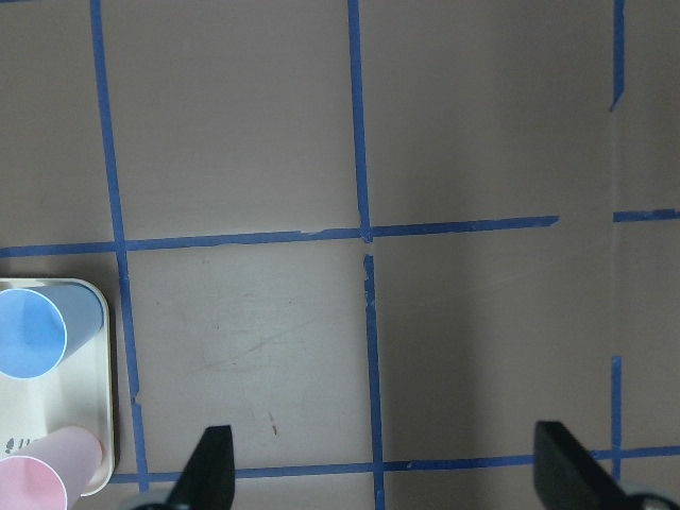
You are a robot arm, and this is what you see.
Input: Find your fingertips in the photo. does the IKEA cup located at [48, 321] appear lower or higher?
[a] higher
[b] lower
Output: [a]
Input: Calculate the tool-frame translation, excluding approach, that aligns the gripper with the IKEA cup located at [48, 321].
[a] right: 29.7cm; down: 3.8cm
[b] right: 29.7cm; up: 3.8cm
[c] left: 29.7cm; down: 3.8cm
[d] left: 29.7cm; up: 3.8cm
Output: [c]
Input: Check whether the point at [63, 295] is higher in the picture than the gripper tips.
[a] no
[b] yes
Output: [b]
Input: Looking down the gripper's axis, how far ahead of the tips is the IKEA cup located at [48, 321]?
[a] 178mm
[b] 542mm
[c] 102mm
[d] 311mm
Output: [d]
